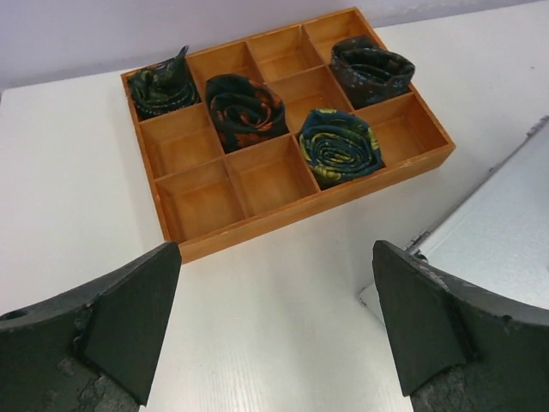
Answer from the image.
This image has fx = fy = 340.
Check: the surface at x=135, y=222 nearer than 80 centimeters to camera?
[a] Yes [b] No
a
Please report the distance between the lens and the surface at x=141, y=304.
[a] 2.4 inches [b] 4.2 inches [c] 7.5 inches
b
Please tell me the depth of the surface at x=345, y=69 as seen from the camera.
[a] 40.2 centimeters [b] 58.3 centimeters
a
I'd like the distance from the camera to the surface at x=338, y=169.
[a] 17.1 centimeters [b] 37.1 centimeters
b
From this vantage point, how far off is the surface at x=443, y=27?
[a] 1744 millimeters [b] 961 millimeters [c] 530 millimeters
c
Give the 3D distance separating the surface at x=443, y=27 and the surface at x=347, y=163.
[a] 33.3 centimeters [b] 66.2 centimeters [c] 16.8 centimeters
a
